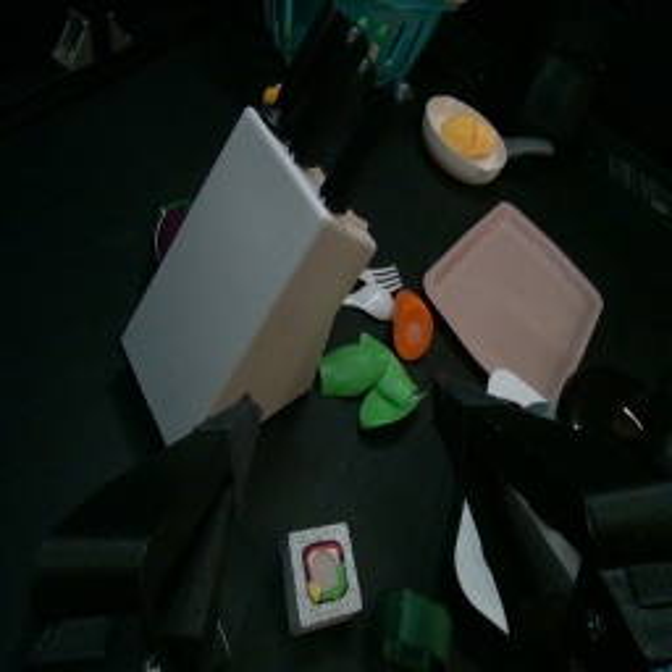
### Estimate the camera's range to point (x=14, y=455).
26.4 cm.

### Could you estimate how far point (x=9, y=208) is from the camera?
34.5 cm.

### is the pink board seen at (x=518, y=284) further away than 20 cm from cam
Yes.

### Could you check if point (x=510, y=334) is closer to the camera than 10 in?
No.

